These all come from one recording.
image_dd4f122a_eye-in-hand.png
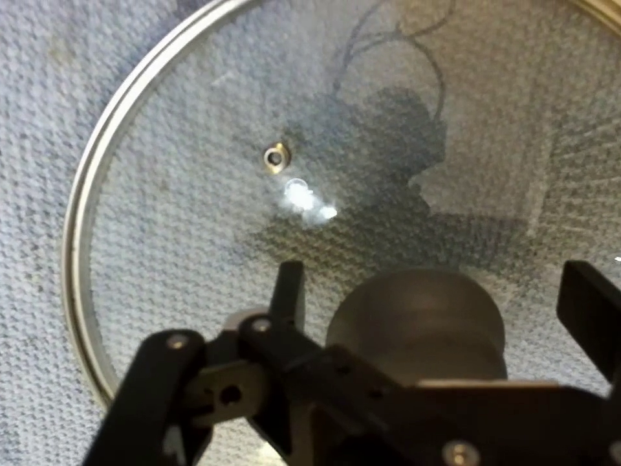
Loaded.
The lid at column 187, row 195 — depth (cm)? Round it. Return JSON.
{"answer_cm": 19}
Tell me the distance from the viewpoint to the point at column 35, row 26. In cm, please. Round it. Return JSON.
{"answer_cm": 17}
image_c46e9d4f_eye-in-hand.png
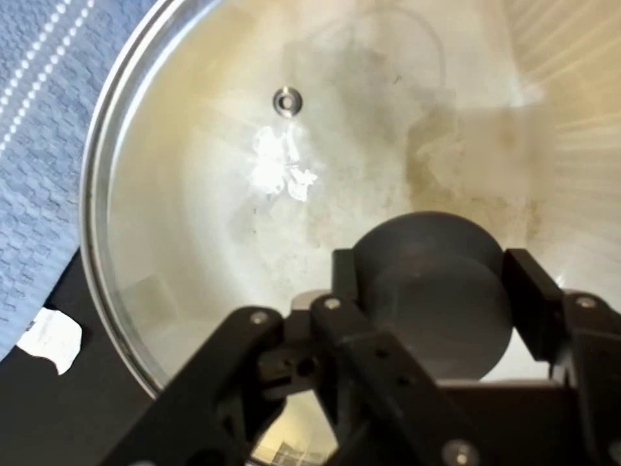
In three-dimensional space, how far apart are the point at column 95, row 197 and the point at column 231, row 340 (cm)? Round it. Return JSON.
{"answer_cm": 12}
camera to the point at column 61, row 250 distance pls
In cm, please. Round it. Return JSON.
{"answer_cm": 29}
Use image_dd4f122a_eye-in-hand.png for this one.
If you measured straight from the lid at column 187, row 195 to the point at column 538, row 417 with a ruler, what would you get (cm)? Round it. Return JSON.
{"answer_cm": 14}
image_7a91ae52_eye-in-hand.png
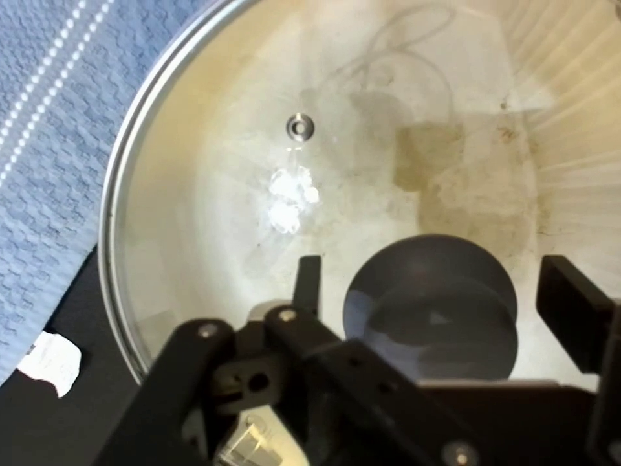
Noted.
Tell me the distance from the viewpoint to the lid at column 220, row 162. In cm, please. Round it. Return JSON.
{"answer_cm": 25}
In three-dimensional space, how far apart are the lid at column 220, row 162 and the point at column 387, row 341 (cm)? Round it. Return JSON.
{"answer_cm": 14}
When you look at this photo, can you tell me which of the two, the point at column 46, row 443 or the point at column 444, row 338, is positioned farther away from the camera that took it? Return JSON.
{"answer": "point at column 46, row 443"}
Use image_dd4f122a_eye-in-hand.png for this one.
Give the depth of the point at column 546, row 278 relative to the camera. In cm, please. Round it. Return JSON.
{"answer_cm": 19}
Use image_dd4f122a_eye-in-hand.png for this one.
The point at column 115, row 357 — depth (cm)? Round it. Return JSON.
{"answer_cm": 21}
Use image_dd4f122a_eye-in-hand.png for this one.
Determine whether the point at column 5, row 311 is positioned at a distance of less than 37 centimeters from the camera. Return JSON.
{"answer": true}
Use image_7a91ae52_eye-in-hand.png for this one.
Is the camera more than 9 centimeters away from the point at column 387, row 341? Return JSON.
{"answer": true}
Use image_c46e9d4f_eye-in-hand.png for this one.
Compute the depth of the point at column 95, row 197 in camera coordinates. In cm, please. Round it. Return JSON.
{"answer_cm": 20}
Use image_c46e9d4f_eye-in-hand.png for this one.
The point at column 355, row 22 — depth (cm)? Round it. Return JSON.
{"answer_cm": 23}
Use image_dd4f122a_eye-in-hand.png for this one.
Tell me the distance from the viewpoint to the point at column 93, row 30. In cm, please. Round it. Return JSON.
{"answer_cm": 17}
